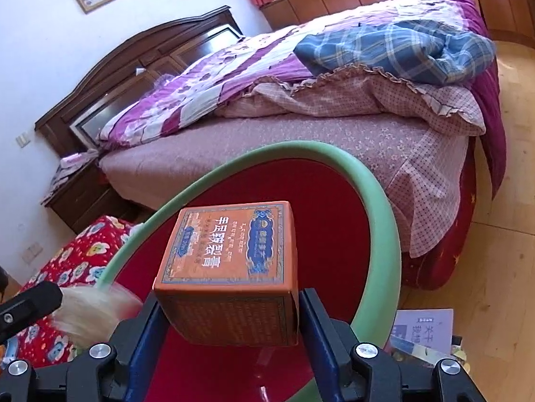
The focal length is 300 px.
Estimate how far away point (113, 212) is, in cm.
185.0
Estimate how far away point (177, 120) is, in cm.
113.3
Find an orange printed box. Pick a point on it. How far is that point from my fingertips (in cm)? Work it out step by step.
Where the fingertips would meet: pixel (237, 298), depth ≈ 12.9 cm
Orange printed box: pixel (232, 268), depth ≈ 9.9 cm
Ahead = object depth - fingertip depth = 9.9 - 12.9 = -3.0 cm
Right of the fingertips ≈ -0.2 cm
Down from the fingertips ≈ -1.9 cm
Distance = √(ahead² + right² + down²) = √((-3.0)² + (-0.2)² + (-1.9)²) = 3.6 cm
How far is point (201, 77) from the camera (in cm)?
180.0
